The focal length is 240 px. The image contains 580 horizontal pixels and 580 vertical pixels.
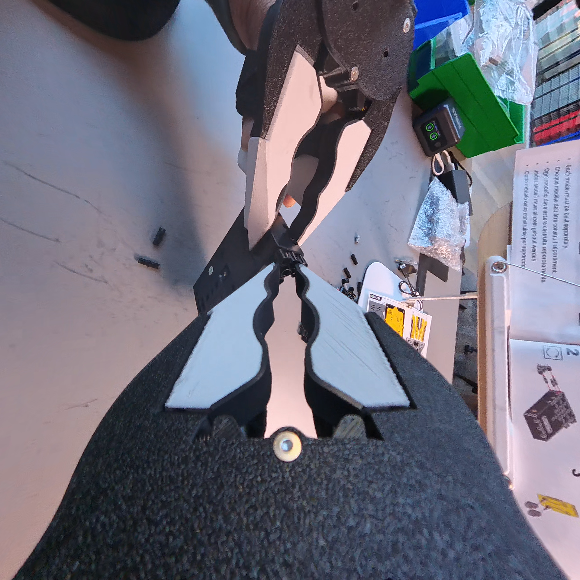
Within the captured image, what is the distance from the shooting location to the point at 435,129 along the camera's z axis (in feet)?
1.464

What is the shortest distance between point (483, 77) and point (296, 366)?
1.817ft

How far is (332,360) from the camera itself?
76 mm

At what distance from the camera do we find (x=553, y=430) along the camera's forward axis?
20.5cm

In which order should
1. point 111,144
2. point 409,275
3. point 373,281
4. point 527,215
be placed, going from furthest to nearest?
point 409,275 > point 373,281 > point 527,215 > point 111,144

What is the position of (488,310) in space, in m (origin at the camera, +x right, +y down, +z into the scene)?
(0.193, 0.020, 0.236)

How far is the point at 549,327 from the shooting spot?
0.216 metres

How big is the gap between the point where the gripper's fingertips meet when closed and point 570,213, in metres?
0.269

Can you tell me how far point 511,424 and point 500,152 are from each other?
390.0 centimetres

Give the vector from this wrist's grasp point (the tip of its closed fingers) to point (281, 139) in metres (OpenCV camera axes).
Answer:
(-0.005, -0.065, -0.024)

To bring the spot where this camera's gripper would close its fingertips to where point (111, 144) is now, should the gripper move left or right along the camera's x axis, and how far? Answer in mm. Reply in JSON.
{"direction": "left", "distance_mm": 148}

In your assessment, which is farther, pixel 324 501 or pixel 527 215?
pixel 527 215

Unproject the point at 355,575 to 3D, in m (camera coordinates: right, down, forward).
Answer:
(0.010, 0.043, 0.037)

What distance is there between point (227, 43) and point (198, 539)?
0.381m

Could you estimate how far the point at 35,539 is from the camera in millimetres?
167

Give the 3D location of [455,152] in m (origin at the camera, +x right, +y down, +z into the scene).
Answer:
(0.385, -0.320, 0.566)

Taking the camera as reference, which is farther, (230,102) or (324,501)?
(230,102)

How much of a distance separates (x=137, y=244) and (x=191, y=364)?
0.179 meters

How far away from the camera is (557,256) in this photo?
221 millimetres

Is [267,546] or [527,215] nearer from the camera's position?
[267,546]

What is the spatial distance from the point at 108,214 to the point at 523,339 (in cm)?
38.0

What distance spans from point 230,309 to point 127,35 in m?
0.269

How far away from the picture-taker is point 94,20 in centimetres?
19.1

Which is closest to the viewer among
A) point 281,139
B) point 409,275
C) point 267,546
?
point 267,546

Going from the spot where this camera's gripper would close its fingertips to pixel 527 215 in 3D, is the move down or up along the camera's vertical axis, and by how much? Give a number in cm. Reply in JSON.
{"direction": "up", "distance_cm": 5.8}

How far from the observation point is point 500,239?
0.247 m

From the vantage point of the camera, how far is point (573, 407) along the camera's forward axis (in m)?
0.201
